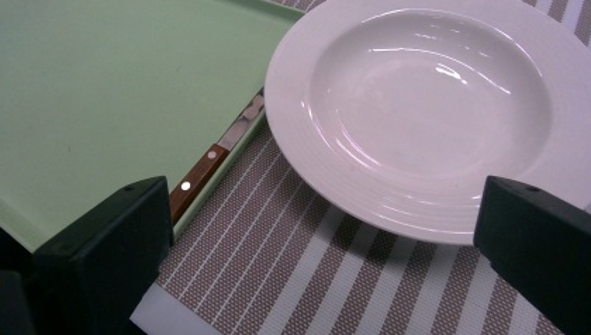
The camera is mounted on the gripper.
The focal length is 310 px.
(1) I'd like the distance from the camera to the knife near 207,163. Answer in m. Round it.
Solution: 0.21 m.
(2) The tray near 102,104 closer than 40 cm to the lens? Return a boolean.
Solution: True
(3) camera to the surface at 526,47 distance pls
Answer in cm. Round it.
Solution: 21 cm.
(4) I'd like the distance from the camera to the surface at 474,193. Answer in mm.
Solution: 180 mm.
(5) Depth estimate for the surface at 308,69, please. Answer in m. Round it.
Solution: 0.22 m.
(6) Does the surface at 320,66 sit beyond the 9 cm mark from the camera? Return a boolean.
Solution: True
